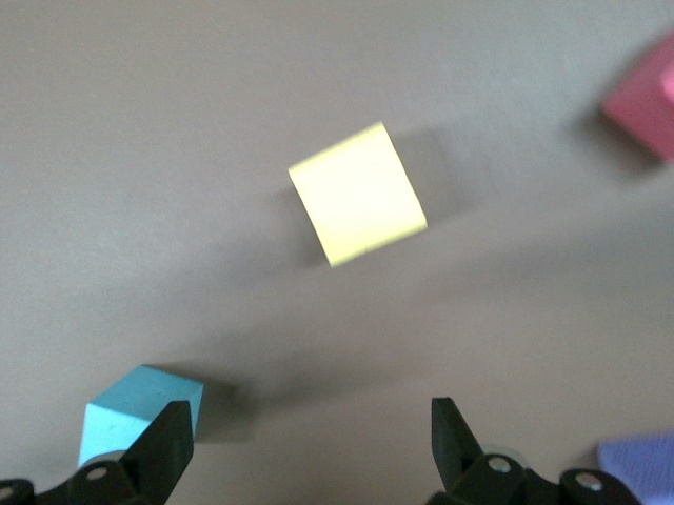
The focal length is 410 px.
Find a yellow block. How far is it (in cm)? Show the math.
Location: (356, 194)
Edges: (334, 145), (380, 246)
Size in the image = sqrt((380 - 334)^2 + (246 - 145)^2) = 111 px
Actual size ≈ 6.3 cm
Distance from the camera = focal length * actual size / size in the image = 410 * 6.3 / 111 = 23.3 cm
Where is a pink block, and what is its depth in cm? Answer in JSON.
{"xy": [642, 102], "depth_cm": 22.6}
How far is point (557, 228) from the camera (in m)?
0.276
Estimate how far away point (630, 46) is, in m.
0.253
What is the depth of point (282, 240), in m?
0.305
